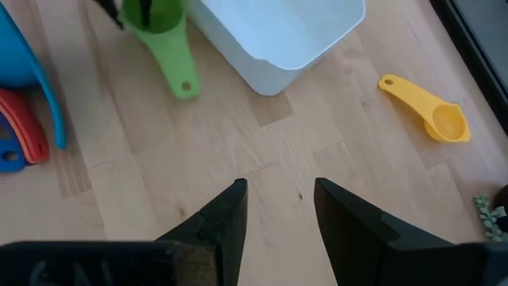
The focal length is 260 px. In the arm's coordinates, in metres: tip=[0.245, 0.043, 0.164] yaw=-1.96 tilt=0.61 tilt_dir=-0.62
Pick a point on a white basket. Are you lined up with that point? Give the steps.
White basket: at (272, 36)
Where the gripper would land, going straight down: (239, 198)
Offset right in the picture ≈ 0.039 m
Offset up in the picture ≈ 0.204 m
Picture right, in the arm's axes = (cos(yaw), sin(yaw)) = (cos(-1.96), sin(-1.96)) = (-0.379, -0.925)
Picture up, in the arm's axes = (-sin(yaw), cos(yaw)) = (0.925, -0.379)
Move = offset right × picture right + offset up × picture up = 0.039 × (-0.379, -0.925) + 0.204 × (0.925, -0.379) = (0.174, -0.113) m
Goal = tip + move = (0.245, 0.043) + (0.174, -0.113) = (0.419, -0.070) m
Length of the move = √(0.174² + (-0.113)²) = 0.207 m
Lined up (within 0.02 m)? 0.207 ≥ 0.02, so no
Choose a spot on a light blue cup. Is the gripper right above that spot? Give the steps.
Light blue cup: at (21, 71)
Where the gripper would land, going straight down: (239, 198)
Offset right in the picture ≈ -0.204 m
Offset up in the picture ≈ 0.109 m
Picture right, in the arm's axes = (cos(yaw), sin(yaw)) = (cos(-1.96), sin(-1.96)) = (-0.379, -0.925)
Picture up, in the arm's axes = (-sin(yaw), cos(yaw)) = (0.925, -0.379)
Move = offset right × picture right + offset up × picture up = -0.204 × (-0.379, -0.925) + 0.109 × (0.925, -0.379) = (0.178, 0.147) m
Goal = tip + move = (0.245, 0.043) + (0.178, 0.147) = (0.423, 0.190) m
Length of the move = √(0.178² + 0.147²) = 0.231 m
Lined up (within 0.02 m)? 0.231 ≥ 0.02, so no
